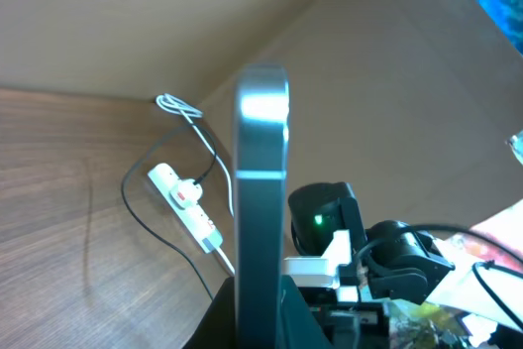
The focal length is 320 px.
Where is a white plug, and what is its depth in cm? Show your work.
Pixel: (185, 192)
Opposite edges: (177, 183), (196, 203)
Apparent size = √((196 - 177)² + (203 - 183)²) = 28 px
True size ≈ 5.5 cm
Depth = focal length × true size / apparent size = 320 × 5.5 / 28 = 62.9 cm
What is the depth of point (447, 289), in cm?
32.4
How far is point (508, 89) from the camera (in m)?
0.797
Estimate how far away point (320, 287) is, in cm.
23.9
